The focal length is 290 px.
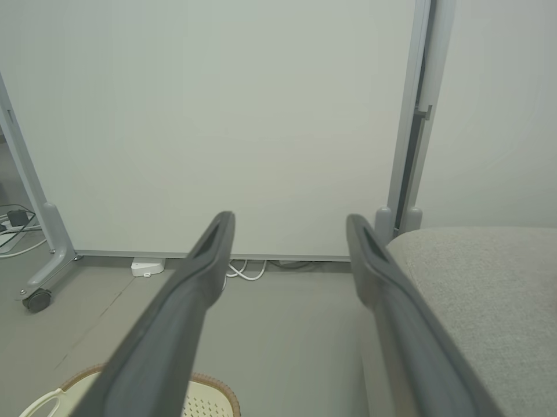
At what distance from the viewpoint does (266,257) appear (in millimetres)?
863

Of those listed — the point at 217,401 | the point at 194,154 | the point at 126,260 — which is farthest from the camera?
the point at 126,260

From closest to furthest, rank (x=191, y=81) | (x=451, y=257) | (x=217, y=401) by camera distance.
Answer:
(x=451, y=257), (x=217, y=401), (x=191, y=81)

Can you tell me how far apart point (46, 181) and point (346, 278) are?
3.001 feet

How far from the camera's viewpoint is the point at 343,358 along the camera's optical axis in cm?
63.8

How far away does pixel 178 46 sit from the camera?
0.624 metres

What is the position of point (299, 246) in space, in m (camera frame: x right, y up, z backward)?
(0.062, -0.111, -0.836)

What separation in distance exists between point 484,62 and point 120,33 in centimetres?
79.1

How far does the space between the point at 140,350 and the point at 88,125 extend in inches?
33.02

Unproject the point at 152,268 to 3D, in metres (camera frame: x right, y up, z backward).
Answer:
(-0.400, -0.191, -0.924)

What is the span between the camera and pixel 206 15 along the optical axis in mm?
591

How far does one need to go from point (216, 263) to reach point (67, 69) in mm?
829

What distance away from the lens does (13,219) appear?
1199 millimetres

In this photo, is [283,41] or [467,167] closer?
[283,41]

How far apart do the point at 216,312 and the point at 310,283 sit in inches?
11.00

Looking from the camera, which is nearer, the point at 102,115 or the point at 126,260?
the point at 102,115

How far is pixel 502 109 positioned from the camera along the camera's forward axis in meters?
0.607

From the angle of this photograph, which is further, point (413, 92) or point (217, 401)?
point (413, 92)

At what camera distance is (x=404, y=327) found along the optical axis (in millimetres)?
65

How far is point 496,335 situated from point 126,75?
81.6 centimetres

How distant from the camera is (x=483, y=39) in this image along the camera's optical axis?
0.550 metres

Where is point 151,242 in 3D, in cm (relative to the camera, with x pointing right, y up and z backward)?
(-38.5, -10.3, -88.0)

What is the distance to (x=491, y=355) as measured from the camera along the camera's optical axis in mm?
244
